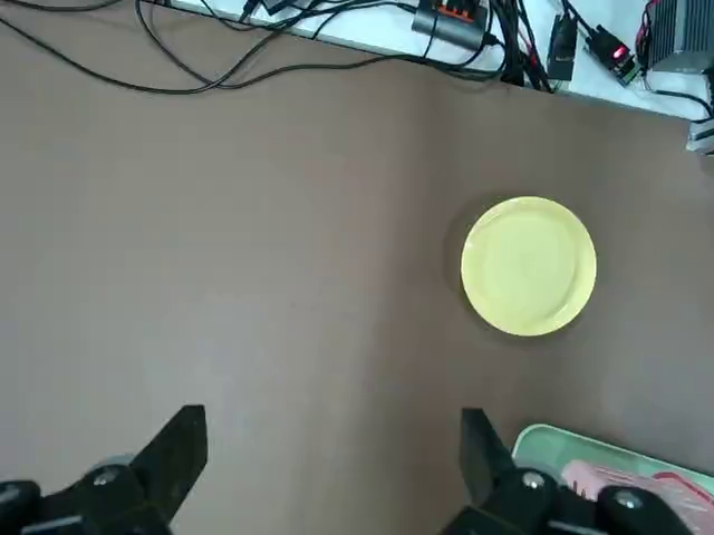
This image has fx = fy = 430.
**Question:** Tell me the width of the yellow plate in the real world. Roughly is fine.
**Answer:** Approx. 186 mm.

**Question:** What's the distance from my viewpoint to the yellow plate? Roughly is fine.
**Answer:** Approx. 590 mm.

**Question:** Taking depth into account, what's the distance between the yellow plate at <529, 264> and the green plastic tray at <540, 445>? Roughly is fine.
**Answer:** Approx. 249 mm.

